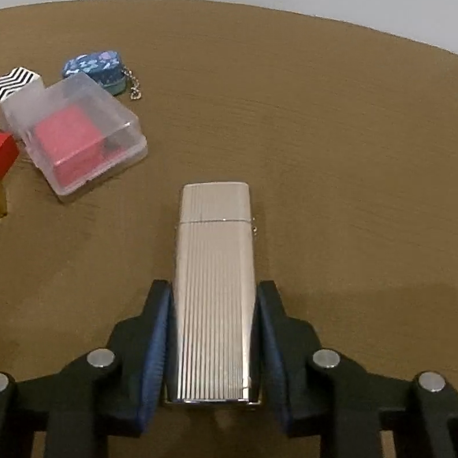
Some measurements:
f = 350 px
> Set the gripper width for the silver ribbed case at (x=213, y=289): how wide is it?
approximately 2.7 cm
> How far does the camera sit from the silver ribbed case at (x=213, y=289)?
approximately 11.3 cm
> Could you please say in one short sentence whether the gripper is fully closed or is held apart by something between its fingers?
The gripper is partly open, with its fingers on either side of a ribbed metallic object.
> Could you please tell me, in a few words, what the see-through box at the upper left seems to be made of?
Clear plastic
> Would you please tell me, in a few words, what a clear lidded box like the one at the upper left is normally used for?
Storing small items
